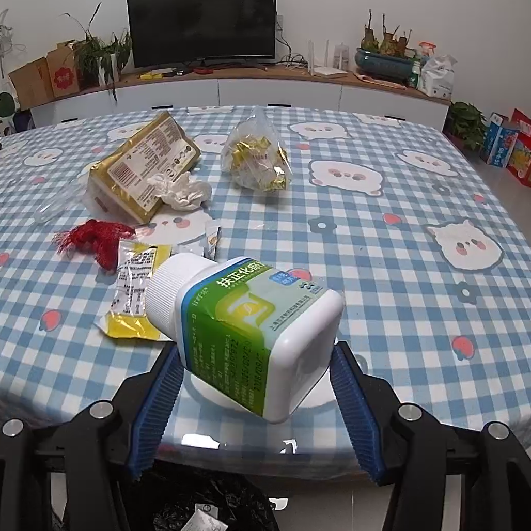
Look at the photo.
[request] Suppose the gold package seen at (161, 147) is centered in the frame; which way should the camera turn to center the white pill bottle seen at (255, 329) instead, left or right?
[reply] right
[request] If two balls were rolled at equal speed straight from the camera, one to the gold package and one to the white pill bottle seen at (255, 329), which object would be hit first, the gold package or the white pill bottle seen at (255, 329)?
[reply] the white pill bottle
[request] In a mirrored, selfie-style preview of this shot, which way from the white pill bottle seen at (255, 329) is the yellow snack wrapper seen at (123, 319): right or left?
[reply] right
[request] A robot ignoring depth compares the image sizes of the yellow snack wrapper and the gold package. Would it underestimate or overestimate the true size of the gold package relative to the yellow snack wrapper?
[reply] underestimate
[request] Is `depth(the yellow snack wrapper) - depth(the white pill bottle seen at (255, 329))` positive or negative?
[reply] positive
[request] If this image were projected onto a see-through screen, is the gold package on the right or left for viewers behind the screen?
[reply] right
